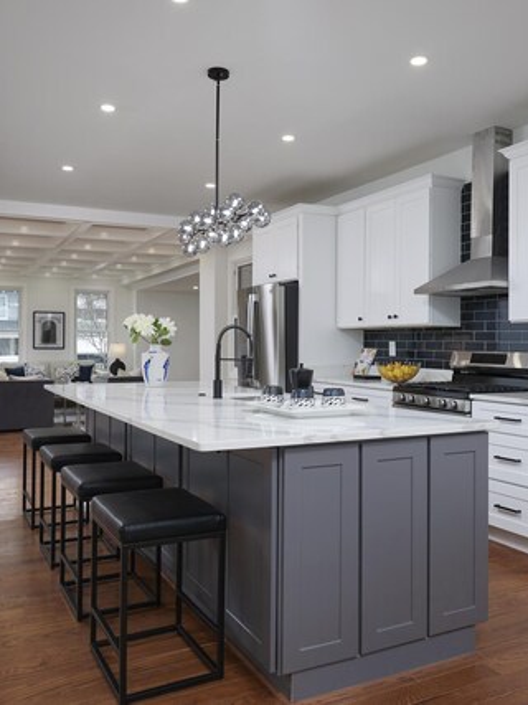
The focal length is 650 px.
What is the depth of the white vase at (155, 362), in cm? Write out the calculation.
Edges: (155, 345), (155, 385)
True size: about 26.6 cm
Size in the image = 385 - 345 = 40 px
Depth = focal length * true size / size in the image = 650 * 26.6 / 40 = 432.2 cm
